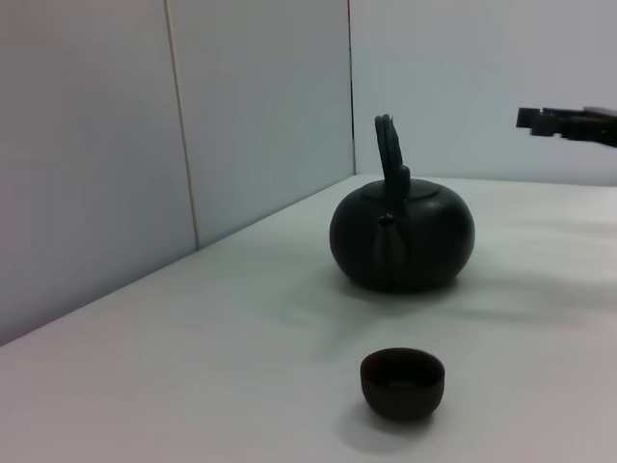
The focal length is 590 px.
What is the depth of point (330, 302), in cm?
53.2
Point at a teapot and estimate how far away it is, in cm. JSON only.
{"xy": [402, 237], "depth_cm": 48.3}
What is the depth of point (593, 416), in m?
0.351
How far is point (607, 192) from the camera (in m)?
0.789
